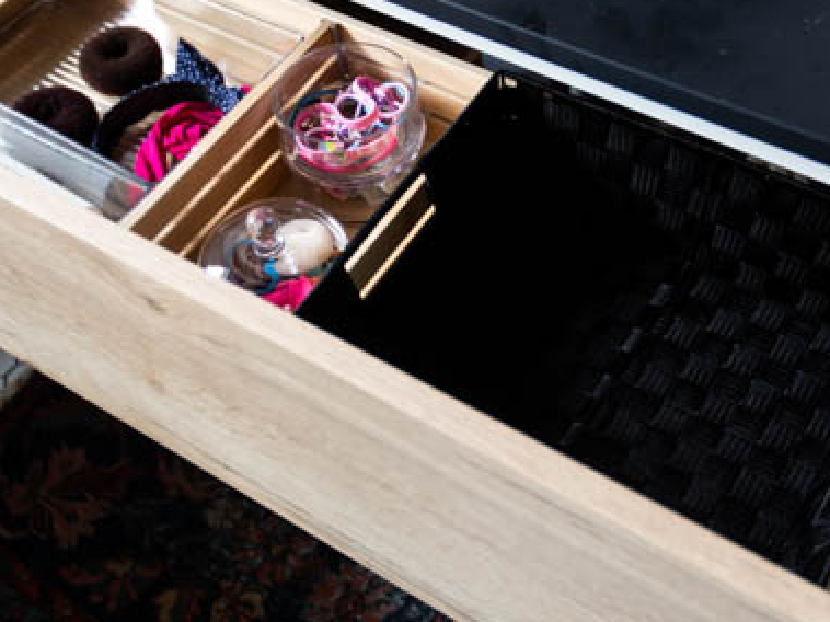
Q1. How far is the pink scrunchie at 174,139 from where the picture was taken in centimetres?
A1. 91.5

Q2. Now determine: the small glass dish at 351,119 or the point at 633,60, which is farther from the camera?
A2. small glass dish at 351,119

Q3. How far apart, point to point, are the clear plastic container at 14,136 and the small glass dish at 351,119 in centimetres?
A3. 21.2

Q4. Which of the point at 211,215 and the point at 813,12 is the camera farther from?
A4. point at 211,215

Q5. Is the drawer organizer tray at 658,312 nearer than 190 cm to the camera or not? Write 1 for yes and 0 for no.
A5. 1

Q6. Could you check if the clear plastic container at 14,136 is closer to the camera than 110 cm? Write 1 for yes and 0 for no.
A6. 1

